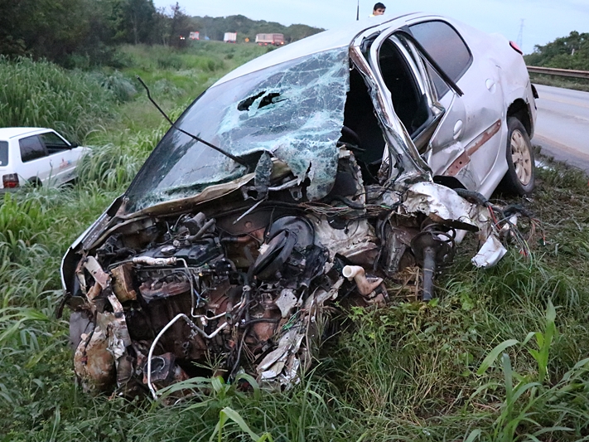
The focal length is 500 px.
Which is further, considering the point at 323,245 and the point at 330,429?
the point at 323,245

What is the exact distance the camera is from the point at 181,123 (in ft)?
11.9

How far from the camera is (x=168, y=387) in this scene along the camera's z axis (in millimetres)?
2266

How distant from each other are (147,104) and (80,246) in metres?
10.4

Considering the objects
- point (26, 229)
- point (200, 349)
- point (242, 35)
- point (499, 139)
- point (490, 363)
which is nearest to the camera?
point (490, 363)

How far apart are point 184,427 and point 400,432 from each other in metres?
0.92

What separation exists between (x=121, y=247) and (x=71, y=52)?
17353 millimetres

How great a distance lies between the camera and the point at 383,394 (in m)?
2.32

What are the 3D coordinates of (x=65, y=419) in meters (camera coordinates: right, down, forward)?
(-1.11, 0.96, 2.46)

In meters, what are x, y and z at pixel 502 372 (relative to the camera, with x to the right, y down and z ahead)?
(0.97, 0.71, 2.33)

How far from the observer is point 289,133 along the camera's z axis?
111 inches

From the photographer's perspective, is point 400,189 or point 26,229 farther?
point 26,229

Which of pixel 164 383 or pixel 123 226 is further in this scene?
pixel 123 226

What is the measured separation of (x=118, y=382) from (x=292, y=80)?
207cm

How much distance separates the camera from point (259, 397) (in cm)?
222

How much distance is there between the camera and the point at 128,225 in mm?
2801

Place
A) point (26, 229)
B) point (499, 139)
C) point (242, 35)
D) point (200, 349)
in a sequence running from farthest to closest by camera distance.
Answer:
1. point (242, 35)
2. point (26, 229)
3. point (499, 139)
4. point (200, 349)

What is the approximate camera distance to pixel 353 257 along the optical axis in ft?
8.75

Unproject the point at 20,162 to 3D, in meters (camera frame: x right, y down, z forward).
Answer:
(-3.55, -0.75, 6.60)

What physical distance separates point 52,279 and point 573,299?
3.69 m

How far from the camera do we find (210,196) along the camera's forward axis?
2.67 meters

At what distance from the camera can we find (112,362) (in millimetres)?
2452

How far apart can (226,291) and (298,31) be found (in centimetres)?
5604
